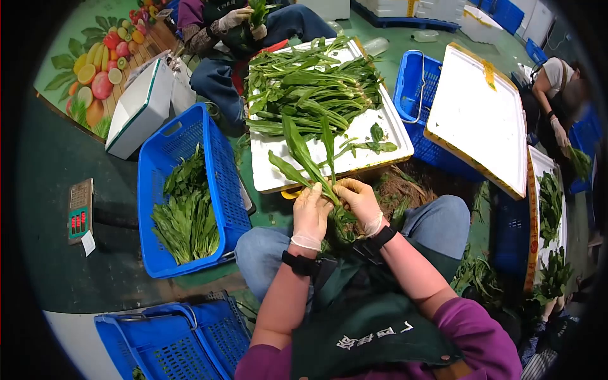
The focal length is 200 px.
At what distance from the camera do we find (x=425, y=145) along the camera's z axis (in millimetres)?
665

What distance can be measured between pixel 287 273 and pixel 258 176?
0.938ft

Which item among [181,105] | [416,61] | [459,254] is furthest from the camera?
[181,105]

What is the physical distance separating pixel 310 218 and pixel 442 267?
33.6 centimetres

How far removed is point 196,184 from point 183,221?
17.9 centimetres

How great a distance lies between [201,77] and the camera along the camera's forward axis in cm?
56.8

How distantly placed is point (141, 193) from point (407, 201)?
1088mm

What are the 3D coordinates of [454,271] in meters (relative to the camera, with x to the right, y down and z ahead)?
(0.360, 0.214, 0.361)

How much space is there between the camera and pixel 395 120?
0.513 m

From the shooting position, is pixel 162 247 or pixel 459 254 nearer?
pixel 459 254

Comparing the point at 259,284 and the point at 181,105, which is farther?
the point at 181,105

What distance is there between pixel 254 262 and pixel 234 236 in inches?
8.41

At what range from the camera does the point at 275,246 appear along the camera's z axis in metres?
0.406

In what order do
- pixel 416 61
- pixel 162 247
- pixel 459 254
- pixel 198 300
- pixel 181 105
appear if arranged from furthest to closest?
1. pixel 181 105
2. pixel 198 300
3. pixel 416 61
4. pixel 162 247
5. pixel 459 254

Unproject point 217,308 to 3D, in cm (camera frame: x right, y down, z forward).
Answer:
(-39.0, 50.1, 61.4)

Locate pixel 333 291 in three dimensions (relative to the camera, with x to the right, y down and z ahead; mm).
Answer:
(53, 263, 436)

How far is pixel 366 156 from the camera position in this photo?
1.724 ft

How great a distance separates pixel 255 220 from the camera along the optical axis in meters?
0.869

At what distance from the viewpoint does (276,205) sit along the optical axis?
882 millimetres

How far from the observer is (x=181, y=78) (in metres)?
0.957

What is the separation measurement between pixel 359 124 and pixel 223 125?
2.895ft

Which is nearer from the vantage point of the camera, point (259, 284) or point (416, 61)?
point (259, 284)

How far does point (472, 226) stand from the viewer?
2.324 ft
